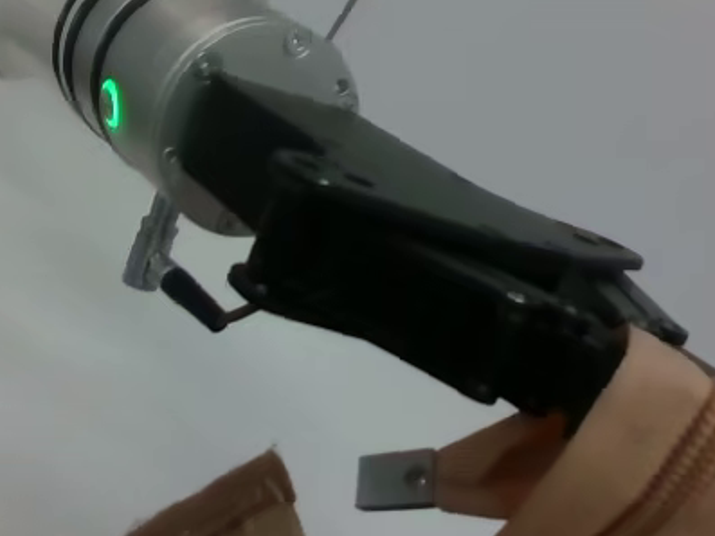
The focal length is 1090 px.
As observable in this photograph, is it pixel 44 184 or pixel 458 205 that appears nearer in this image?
pixel 458 205

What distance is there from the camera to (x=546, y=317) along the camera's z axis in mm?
175

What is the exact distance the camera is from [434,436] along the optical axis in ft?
2.01

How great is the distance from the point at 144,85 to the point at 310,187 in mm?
91

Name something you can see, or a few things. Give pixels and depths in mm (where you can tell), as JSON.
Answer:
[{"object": "zipper", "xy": [690, 443], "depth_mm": 153}, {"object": "small grey tag", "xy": [397, 481]}]

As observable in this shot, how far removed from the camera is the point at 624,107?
2.132ft

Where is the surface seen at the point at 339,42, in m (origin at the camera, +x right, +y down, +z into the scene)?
(-0.011, -0.138, 0.664)

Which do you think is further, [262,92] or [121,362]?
[121,362]

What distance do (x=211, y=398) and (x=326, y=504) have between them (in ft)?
0.25

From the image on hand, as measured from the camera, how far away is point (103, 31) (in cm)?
27.7

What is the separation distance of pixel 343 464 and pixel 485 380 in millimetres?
384

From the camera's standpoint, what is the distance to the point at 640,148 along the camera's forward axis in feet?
2.17

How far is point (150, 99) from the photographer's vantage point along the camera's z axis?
10.23 inches

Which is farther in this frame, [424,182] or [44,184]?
[44,184]

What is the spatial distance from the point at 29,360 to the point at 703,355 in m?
0.44

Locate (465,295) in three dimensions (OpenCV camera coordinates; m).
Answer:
(0.018, 0.005, 0.180)

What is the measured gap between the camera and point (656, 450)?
153 mm

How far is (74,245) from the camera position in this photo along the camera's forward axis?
0.55 meters
